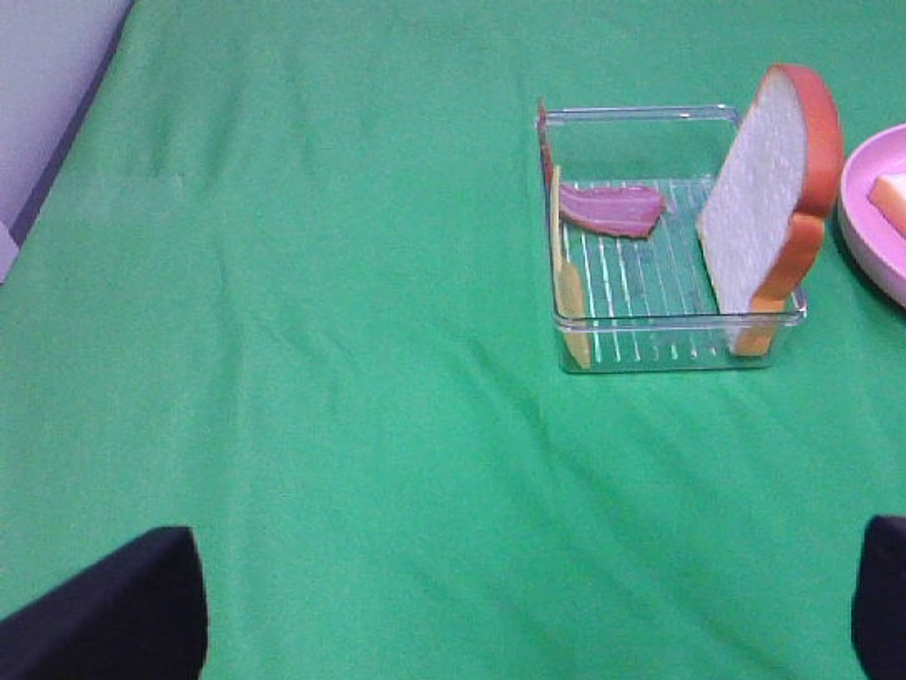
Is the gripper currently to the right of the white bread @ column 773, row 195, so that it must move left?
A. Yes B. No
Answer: B
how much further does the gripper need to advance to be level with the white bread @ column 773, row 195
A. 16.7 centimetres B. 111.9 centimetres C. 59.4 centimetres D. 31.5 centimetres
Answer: D
